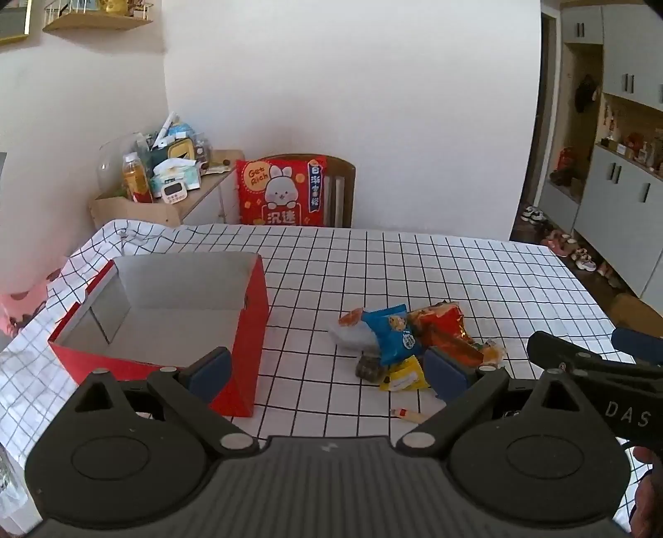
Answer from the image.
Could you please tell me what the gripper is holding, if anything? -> The gripper doesn't appear to be holding anything.
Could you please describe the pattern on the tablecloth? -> Black grid lines on white
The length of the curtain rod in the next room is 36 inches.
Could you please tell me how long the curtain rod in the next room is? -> 36 inches
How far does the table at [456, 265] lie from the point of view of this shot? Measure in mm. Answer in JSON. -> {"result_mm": 600}
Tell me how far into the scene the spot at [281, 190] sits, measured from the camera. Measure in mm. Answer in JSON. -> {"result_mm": 1135}
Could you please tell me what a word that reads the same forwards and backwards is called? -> A palindrome
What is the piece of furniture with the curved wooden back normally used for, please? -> It is a chair, normally used for sitting on.
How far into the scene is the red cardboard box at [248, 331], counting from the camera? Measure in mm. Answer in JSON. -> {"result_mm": 361}
